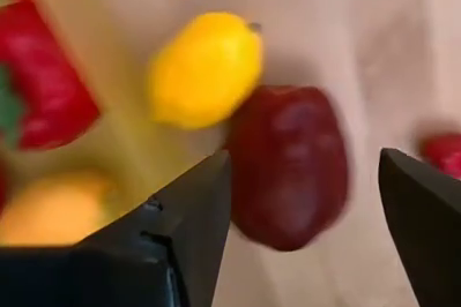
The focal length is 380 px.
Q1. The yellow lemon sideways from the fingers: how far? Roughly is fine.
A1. left by 4 cm

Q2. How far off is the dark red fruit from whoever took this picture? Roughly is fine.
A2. 19 cm

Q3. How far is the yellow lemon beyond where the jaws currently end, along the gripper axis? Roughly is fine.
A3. 8 cm

